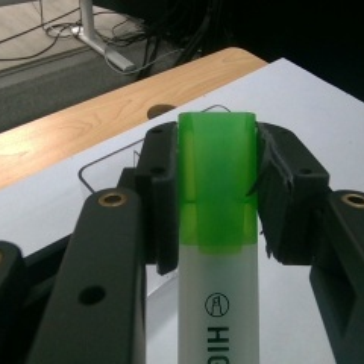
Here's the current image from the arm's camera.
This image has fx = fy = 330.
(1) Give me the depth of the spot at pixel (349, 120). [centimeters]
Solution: 44.8 cm.
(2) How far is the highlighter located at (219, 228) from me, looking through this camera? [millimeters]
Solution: 94 mm.
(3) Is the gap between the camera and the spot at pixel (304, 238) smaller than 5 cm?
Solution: Nope.
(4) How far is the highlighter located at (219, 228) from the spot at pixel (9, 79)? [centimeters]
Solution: 169.3 cm.
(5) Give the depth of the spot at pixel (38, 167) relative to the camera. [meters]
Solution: 0.357 m.
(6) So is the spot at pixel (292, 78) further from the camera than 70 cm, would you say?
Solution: Nope.
